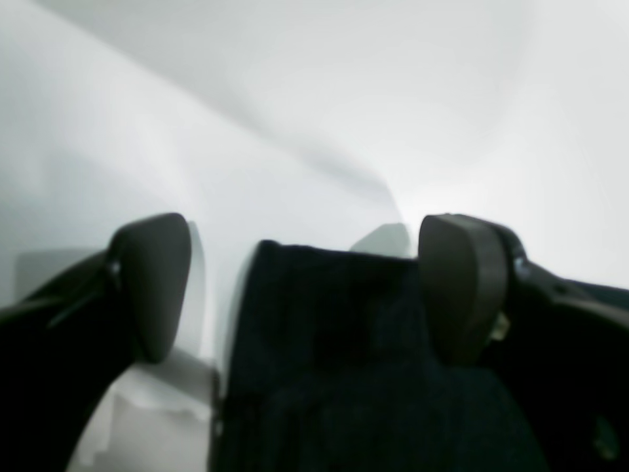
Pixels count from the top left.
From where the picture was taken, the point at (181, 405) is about 12.1 cm away.
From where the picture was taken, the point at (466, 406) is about 12.8 cm away.
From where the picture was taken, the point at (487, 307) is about 7.3 cm away.
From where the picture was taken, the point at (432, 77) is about 12.9 cm away.
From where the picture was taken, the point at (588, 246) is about 13.2 cm away.
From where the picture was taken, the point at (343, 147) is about 12.6 cm away.
